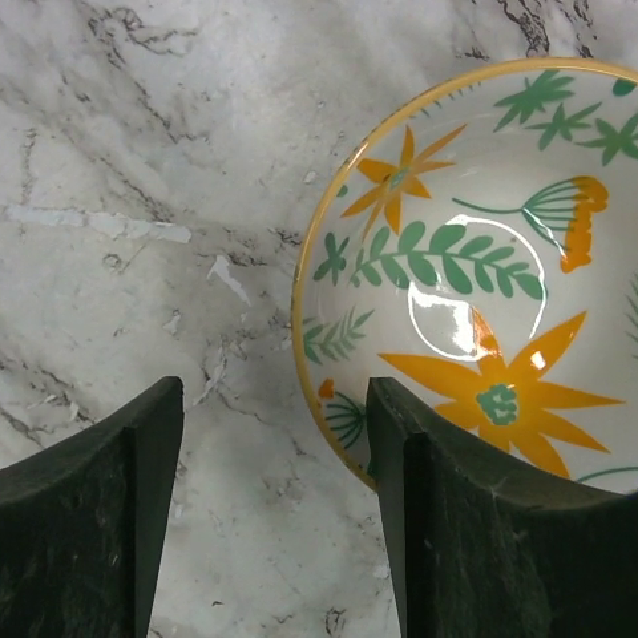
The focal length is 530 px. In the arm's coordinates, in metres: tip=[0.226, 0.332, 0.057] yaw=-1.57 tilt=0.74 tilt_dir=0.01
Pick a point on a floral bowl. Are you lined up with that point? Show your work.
Floral bowl: pixel (513, 246)
Going straight down, the gripper lands at: (278, 356)
Offset right in the picture ≈ 0.077 m
Offset up in the picture ≈ 0.039 m
Picture right, in the arm's axes = (cos(yaw), sin(yaw)) = (cos(-1.57), sin(-1.57)) = (0.001, -1.000)
Picture up, in the arm's axes = (-sin(yaw), cos(yaw)) = (1.000, 0.001)
Move = offset right * picture right + offset up * picture up = 0.077 * (0.001, -1.000) + 0.039 * (1.000, 0.001) = (0.039, -0.077) m
New position = tip + move = (0.226, 0.332) + (0.039, -0.077) = (0.265, 0.255) m
Distance to move = sqrt(0.039^2 + (-0.077)^2) = 0.086 m
Lined up (within 0.02 m)? 0.086 >= 0.02, so no
